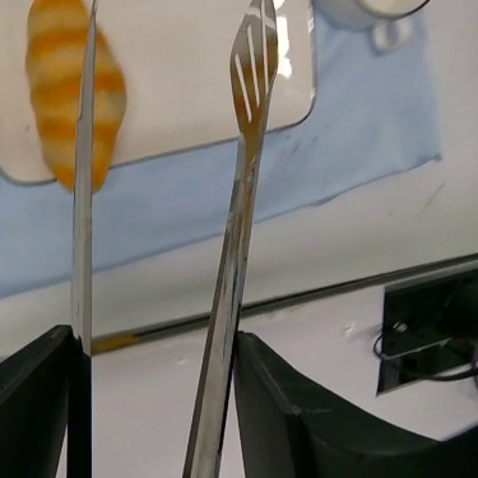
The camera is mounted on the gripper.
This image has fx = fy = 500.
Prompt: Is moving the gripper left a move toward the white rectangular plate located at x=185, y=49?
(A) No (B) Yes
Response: A

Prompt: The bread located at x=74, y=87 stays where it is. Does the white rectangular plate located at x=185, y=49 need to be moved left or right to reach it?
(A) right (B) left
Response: B

